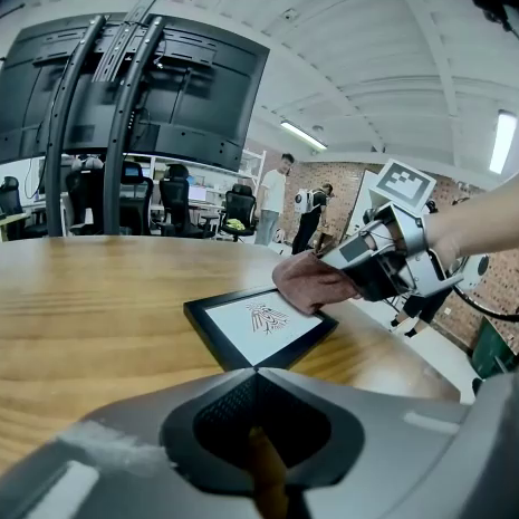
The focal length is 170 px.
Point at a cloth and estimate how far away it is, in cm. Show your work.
Location: (306, 281)
Edge pixels: (281, 294), (339, 270)
Span in the image = sqrt((339 - 281)**2 + (294 - 270)**2) = 63 px
Real span ~ 7.7 cm
Distance from the camera = focal length * real span / span in the image = 170 * 7.7 / 63 = 20.8 cm
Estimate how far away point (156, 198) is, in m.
2.614
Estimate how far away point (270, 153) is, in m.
3.329
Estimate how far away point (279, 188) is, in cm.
216.8
